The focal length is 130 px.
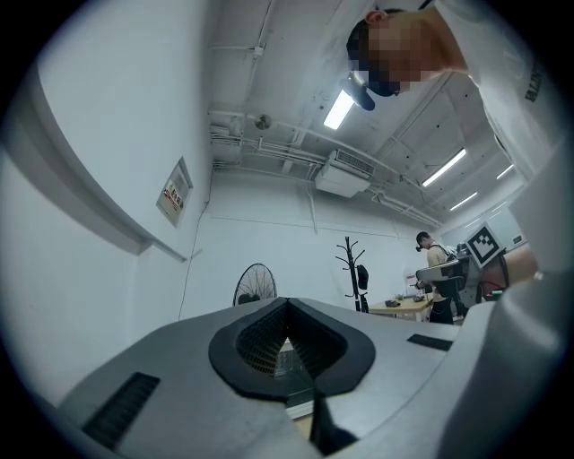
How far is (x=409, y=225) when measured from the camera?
3.341 m

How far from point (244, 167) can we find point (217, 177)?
0.500 meters

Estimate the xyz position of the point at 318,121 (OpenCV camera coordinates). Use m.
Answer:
(0.475, -1.628, 1.724)

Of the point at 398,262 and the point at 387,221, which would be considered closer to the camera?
the point at 398,262

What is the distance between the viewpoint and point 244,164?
7.230 ft

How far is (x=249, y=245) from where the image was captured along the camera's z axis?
5.899ft

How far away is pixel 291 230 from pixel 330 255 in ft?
2.452

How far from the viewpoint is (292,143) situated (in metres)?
1.917

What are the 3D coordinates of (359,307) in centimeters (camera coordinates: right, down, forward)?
(80.4, 89.1, 129.4)

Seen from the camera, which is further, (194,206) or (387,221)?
(387,221)

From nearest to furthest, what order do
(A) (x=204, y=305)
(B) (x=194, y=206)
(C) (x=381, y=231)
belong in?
1. (A) (x=204, y=305)
2. (B) (x=194, y=206)
3. (C) (x=381, y=231)

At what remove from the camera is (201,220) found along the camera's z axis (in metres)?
1.712

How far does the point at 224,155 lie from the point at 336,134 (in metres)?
1.874

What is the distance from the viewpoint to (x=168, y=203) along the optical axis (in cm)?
96.6

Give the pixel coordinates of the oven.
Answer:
(285, 359)

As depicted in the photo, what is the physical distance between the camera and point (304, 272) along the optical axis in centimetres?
185.1

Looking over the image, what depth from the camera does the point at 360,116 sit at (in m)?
1.603

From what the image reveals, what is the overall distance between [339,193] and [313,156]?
89.3cm
